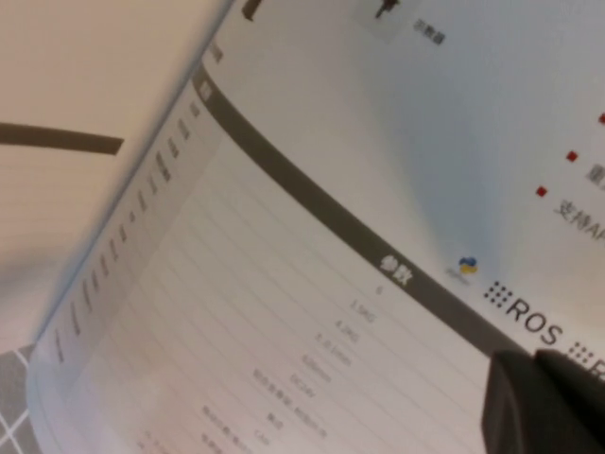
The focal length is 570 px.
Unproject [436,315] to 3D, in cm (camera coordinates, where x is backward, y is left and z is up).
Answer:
(-15.5, -3.7, -2.0)

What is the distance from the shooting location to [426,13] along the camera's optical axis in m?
0.154

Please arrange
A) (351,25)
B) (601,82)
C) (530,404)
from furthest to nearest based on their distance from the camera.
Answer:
(351,25) → (601,82) → (530,404)

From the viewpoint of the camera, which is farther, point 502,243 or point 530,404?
point 502,243

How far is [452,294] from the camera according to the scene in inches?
6.00

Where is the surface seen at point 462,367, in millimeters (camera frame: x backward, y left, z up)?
(-153, -43, -34)

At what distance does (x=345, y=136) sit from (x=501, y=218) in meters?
0.049

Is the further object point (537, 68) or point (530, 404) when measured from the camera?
point (537, 68)

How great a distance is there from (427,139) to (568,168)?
3.5cm

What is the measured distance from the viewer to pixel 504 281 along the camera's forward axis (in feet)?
0.481

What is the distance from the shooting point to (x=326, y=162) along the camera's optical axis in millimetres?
168

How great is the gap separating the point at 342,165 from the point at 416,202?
25 mm

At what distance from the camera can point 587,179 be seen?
137 millimetres

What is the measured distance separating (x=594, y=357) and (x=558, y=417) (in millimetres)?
57

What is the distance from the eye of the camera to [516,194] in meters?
0.144

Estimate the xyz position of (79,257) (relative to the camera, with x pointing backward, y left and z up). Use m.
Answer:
(-0.283, 0.108, -0.009)

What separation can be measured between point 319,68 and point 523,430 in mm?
118

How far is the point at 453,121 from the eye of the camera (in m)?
0.151

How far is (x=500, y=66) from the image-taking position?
0.146m

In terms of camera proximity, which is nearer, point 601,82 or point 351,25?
point 601,82

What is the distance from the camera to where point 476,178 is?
14.8cm

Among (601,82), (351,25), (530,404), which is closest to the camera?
(530,404)

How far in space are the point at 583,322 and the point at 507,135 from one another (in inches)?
1.93
